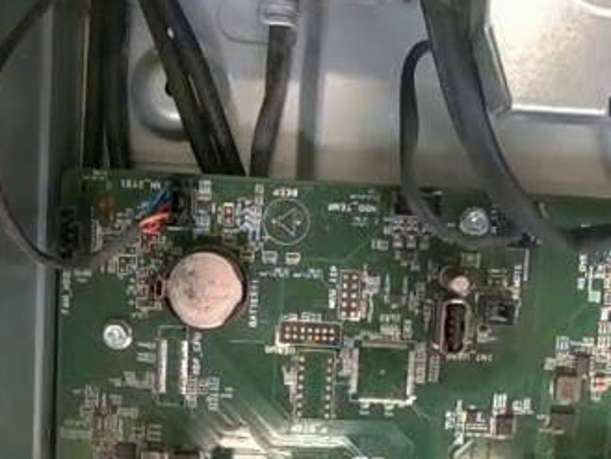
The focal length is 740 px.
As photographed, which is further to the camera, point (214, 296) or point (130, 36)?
point (130, 36)

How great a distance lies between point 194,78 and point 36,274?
68 mm

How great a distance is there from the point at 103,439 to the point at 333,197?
92mm

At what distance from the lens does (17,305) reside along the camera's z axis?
186mm

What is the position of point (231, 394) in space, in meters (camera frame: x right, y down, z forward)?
(-0.020, 0.046, 0.203)

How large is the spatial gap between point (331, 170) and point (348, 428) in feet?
0.241

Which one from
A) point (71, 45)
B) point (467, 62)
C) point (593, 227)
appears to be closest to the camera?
point (467, 62)

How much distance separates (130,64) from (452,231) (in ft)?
0.338

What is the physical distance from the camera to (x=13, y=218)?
16.7 centimetres

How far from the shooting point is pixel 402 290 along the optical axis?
200 millimetres

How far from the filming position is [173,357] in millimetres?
203

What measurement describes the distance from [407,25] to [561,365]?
0.106 meters

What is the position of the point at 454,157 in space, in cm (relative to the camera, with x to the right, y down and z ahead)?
(4.3, -2.1, 21.1)

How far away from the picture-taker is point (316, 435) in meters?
0.202

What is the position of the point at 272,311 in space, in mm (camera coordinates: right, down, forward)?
(-9, 22, 202)

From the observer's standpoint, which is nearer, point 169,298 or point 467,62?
point 467,62

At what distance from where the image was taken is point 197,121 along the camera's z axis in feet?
0.690

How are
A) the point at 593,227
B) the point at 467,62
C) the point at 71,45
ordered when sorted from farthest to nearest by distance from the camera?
1. the point at 71,45
2. the point at 593,227
3. the point at 467,62

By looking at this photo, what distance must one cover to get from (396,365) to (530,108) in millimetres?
103

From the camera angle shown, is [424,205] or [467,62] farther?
[424,205]

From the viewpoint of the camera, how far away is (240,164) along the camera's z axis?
21.5 cm

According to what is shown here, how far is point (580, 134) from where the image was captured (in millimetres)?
208

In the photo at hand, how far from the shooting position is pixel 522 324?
0.654ft
